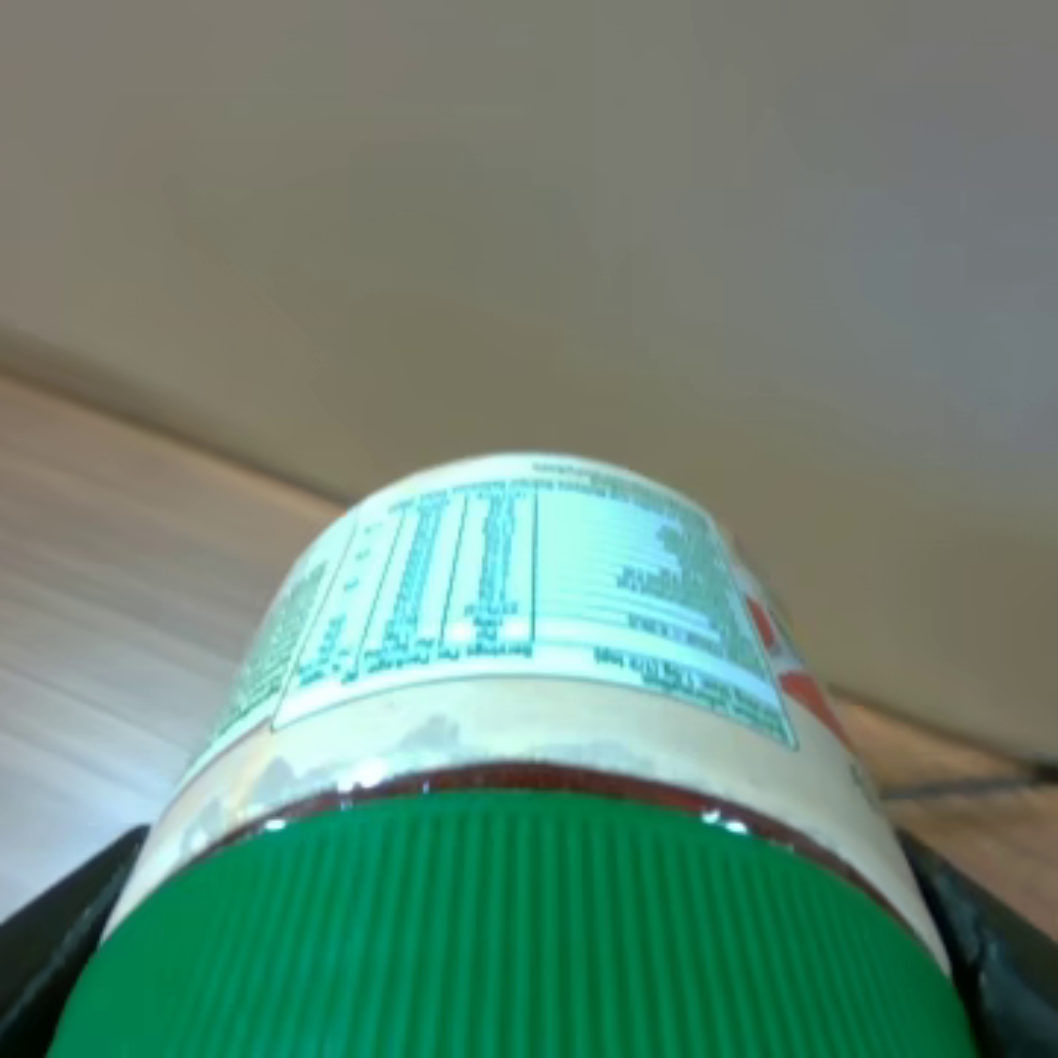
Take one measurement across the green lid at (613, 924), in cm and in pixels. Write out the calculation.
Actual span: about 5.4 cm
Endpoints: (121, 924), (897, 924)
Apparent span = 897 - 121 = 776 px
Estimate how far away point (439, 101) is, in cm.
27.8
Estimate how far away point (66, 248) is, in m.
0.44
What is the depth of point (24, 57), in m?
0.35
